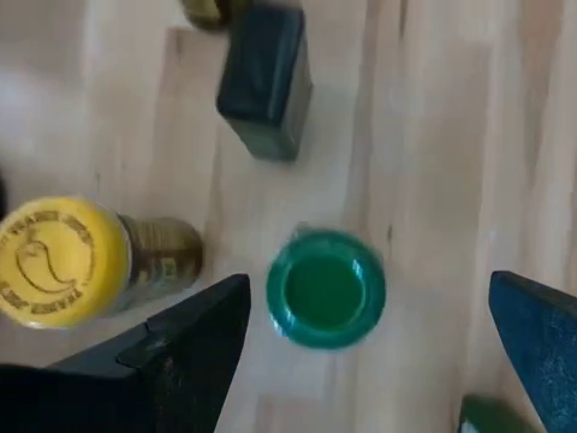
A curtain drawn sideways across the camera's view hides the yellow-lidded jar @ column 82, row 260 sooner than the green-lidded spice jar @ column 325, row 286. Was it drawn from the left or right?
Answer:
left
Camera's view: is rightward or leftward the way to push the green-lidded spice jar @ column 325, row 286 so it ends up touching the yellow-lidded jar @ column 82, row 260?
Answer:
leftward
